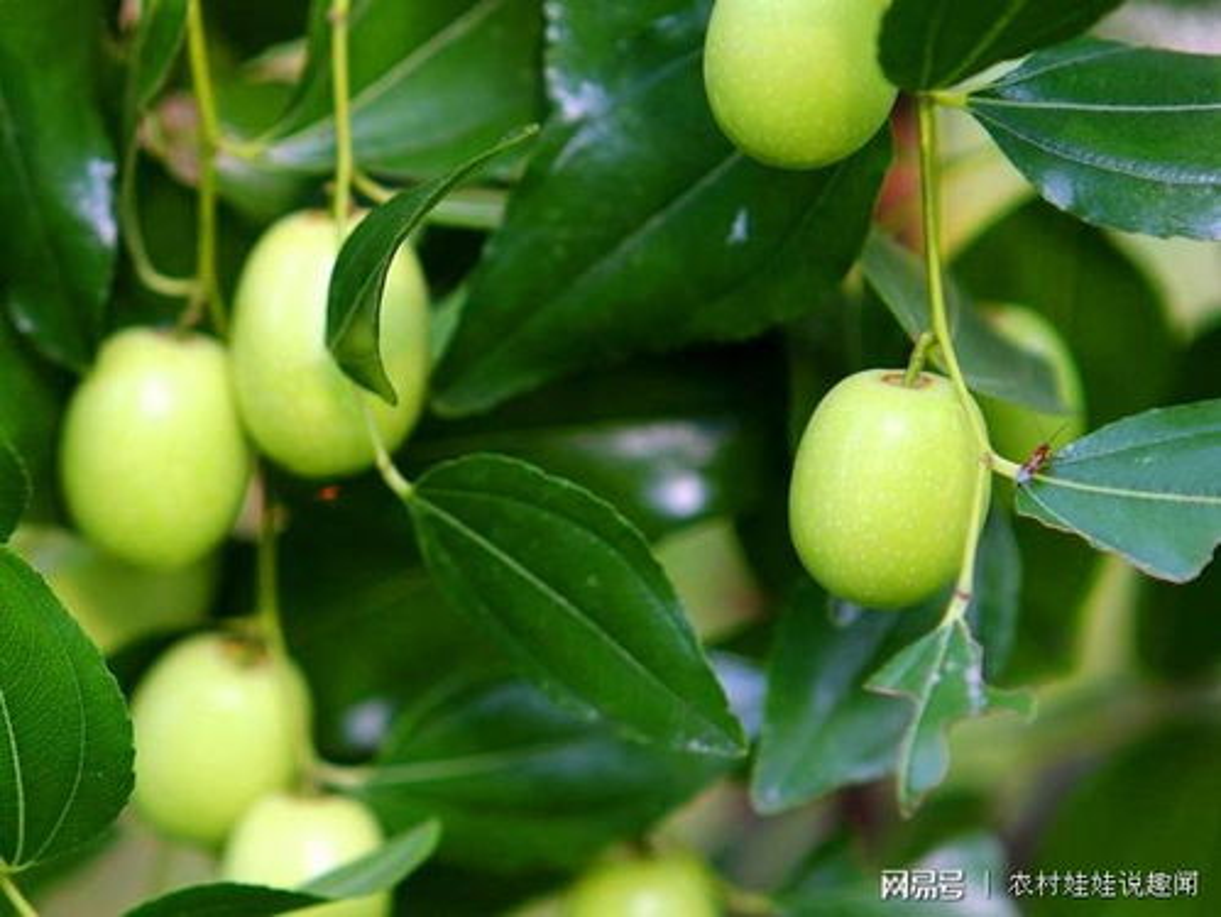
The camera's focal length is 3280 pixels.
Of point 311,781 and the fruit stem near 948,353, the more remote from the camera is point 311,781.
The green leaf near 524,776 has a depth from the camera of 41.3 cm.
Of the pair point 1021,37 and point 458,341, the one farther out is point 458,341.
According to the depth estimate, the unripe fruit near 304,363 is 36.7 cm from the camera.
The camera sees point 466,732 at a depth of 41.4 cm.
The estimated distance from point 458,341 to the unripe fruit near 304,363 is 2.1 cm.
